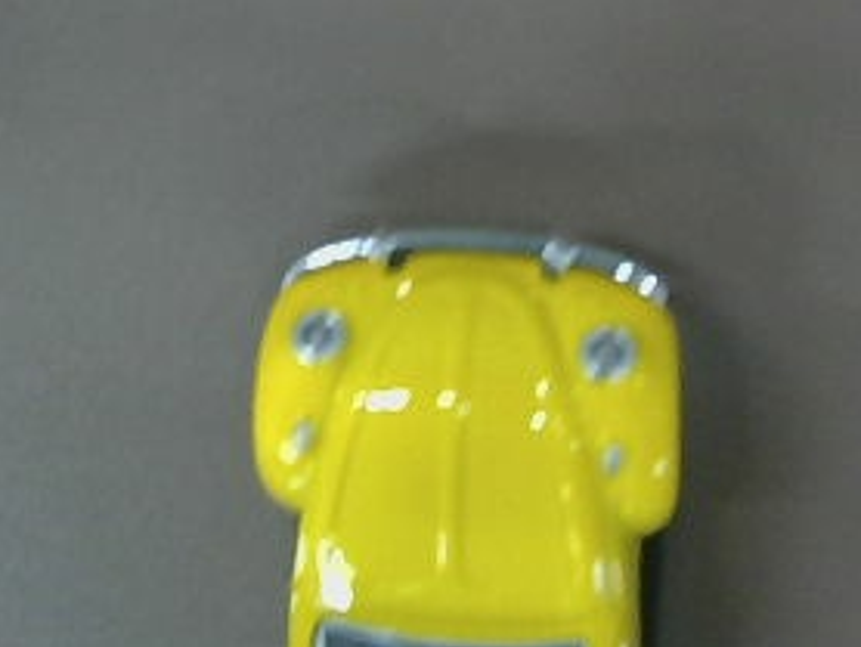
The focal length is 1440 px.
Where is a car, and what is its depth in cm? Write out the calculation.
Location: (466, 388)
Edge pixels: (289, 594), (639, 594)
Apparent size = 639 - 289 = 350 px
Physical size ≈ 4.3 cm
Distance from the camera = focal length · physical size / apparent size = 1440 · 4.3 / 350 = 17.7 cm
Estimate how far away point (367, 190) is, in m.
0.182
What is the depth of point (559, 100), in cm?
17.3
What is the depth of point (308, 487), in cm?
17.9
